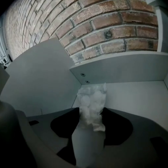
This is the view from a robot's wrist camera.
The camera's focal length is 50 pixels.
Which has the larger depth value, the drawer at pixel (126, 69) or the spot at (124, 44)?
spot at (124, 44)
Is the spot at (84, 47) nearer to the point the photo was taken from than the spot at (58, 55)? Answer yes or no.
No
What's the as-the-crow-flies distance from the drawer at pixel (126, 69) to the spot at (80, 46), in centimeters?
24.4
